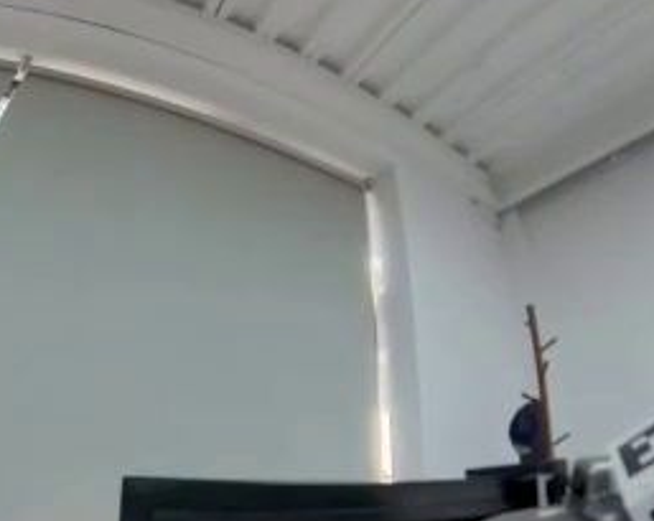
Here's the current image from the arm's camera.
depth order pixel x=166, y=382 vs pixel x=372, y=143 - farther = Pixel x=372, y=143.
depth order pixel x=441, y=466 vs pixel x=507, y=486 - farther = Pixel x=441, y=466.
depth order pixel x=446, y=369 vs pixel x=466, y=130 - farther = Pixel x=466, y=130.
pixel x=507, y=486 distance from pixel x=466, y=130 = 2.19 m.
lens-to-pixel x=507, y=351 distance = 1.94 m.
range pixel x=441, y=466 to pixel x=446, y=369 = 0.41 m.
